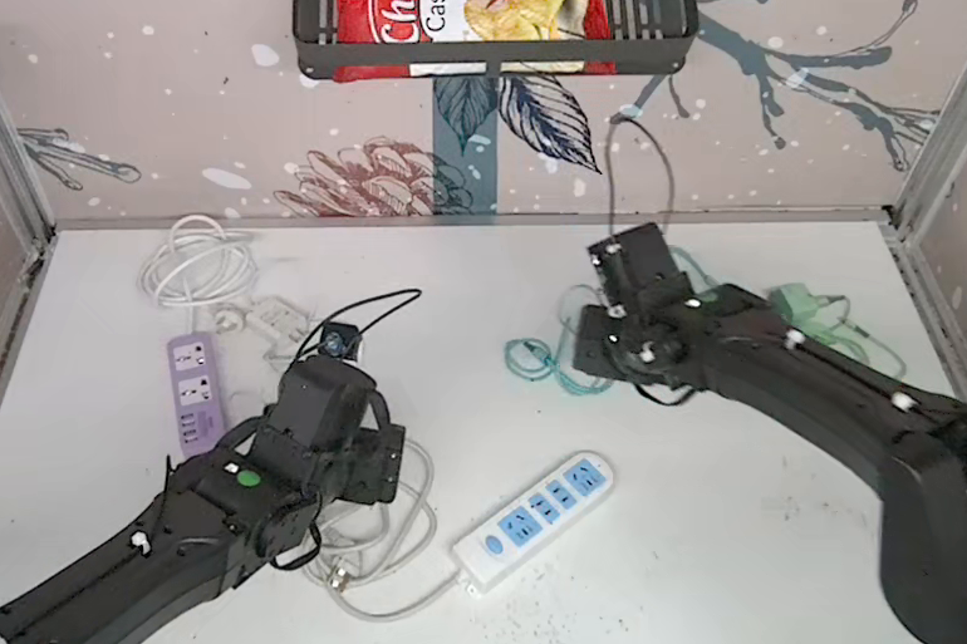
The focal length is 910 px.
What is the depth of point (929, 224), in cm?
126.3
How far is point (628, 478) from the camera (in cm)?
98.2
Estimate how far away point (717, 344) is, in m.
0.667
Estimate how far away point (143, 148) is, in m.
1.207
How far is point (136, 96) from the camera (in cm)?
113.3
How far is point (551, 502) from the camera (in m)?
0.944
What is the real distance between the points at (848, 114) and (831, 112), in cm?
2.2
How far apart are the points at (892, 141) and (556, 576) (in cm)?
75.4
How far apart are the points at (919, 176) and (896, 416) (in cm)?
83.0
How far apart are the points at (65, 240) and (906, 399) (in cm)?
105.1
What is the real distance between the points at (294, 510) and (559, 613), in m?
0.391
